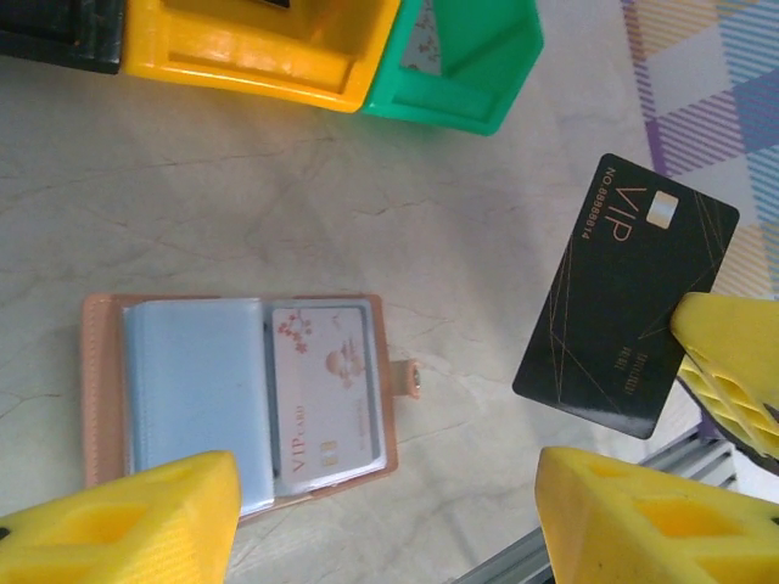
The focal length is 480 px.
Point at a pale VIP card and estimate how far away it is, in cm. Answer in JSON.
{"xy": [325, 383], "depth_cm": 24.9}
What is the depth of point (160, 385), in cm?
18.8
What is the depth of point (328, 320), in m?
0.257
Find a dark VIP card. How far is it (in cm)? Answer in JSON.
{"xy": [650, 237], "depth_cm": 15.8}
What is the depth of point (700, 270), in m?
0.160
